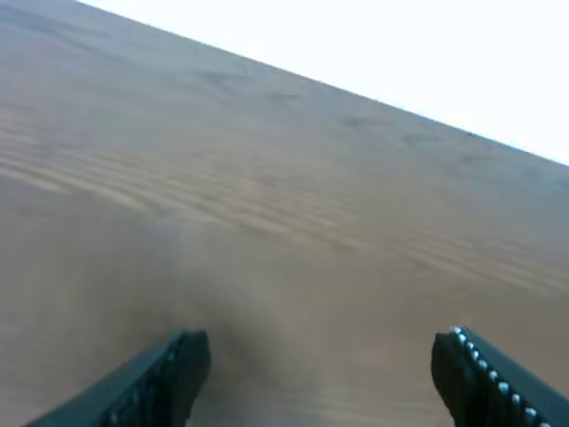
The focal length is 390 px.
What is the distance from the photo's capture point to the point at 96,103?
1.293 ft

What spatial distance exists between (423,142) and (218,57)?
0.320 meters

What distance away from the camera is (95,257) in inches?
10.92

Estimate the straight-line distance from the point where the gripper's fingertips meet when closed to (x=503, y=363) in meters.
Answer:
0.042

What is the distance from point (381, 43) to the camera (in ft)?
1.881

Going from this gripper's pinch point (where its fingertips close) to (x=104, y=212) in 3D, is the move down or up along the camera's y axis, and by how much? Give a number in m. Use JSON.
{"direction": "up", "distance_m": 0.034}

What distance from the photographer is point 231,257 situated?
311mm

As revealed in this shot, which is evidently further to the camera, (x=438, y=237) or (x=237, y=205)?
(x=438, y=237)

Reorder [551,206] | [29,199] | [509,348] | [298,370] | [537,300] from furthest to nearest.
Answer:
[551,206] → [537,300] → [509,348] → [29,199] → [298,370]

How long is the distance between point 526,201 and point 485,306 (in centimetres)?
27.0

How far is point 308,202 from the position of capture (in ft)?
1.264

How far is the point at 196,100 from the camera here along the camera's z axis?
0.451 meters

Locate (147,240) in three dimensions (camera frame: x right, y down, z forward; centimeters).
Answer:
(-10.1, 2.0, 29.9)

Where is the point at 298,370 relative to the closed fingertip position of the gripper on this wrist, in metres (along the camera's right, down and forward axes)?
(0.001, 0.072, 0.165)

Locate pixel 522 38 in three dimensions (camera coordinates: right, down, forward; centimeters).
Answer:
(37.0, -27.3, 56.1)

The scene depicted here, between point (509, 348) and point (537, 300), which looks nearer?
point (509, 348)

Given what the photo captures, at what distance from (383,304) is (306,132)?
0.797 ft

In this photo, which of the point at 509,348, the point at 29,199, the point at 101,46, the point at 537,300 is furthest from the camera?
the point at 101,46

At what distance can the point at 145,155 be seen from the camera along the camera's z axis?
1.192 ft

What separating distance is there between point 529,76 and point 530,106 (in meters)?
0.061

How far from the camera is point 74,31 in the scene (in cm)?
47.7

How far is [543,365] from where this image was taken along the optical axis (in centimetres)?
32.4

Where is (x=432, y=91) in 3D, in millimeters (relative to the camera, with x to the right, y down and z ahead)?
(249, -205, 626)

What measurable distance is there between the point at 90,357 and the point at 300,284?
150mm

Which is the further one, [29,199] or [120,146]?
[120,146]

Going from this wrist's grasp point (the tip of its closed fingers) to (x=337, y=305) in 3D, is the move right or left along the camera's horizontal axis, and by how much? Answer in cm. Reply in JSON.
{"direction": "right", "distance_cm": 3.4}

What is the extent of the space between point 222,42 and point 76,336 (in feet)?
1.538
